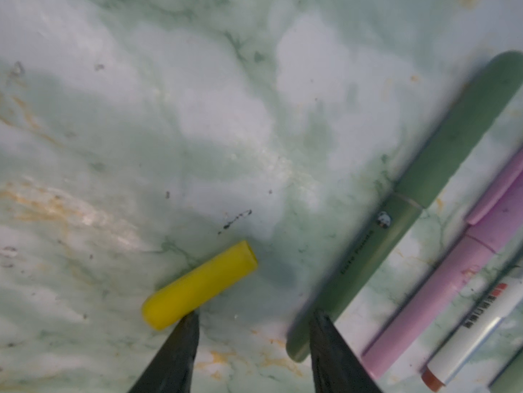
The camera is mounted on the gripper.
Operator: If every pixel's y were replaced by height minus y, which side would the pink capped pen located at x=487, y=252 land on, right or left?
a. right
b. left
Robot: a. right
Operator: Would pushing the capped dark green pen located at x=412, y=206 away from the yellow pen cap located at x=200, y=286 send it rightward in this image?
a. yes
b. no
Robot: a. yes
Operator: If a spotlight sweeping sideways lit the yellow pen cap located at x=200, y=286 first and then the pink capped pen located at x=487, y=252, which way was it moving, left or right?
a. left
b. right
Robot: b. right
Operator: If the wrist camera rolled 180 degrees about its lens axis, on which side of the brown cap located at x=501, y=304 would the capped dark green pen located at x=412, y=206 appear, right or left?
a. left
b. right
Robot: b. right
